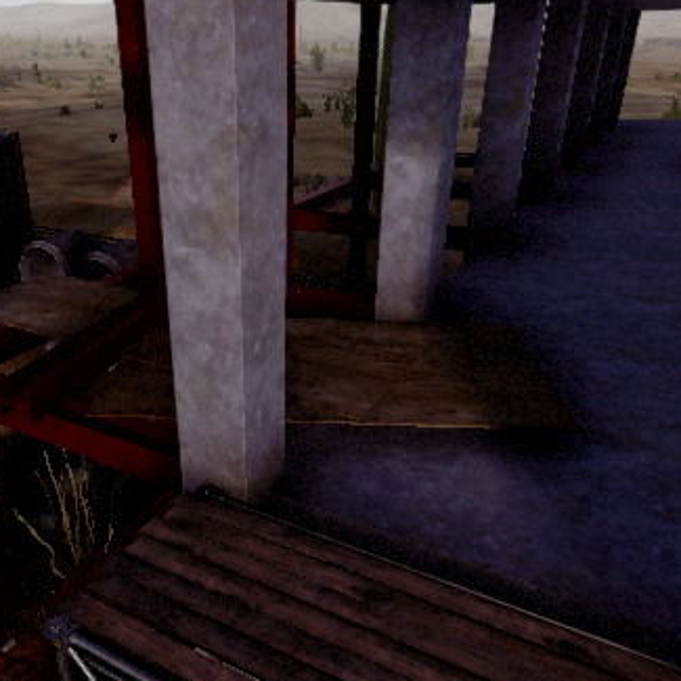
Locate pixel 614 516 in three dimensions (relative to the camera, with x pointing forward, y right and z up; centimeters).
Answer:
(522, 196, -131)

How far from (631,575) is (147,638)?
10.3ft

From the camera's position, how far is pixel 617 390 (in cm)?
710

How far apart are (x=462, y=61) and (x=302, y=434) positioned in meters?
4.39

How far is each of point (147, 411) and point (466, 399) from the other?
9.59ft

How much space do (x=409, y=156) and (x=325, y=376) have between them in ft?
8.90

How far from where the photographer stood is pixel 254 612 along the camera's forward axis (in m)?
3.74

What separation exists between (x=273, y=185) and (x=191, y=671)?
9.68ft

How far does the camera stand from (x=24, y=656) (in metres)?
7.83

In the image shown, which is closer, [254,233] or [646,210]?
[254,233]

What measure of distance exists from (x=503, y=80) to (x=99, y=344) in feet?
24.8

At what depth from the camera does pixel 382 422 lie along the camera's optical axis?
5.92m

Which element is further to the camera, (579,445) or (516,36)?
(516,36)

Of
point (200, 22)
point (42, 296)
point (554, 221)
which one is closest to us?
point (200, 22)

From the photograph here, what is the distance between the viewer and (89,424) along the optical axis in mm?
5961

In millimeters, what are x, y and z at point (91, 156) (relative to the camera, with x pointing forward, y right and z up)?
(59501, -23006, 16751)

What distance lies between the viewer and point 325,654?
3518 millimetres

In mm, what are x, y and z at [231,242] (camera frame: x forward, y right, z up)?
(4166, -702, 604)

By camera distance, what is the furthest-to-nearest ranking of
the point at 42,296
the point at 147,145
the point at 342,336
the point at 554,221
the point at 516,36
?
the point at 554,221 > the point at 516,36 > the point at 147,145 > the point at 42,296 > the point at 342,336

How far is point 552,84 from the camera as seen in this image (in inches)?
563

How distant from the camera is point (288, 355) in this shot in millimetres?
7055

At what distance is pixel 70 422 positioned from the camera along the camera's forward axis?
5695 mm

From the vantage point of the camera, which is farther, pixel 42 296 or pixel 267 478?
pixel 42 296
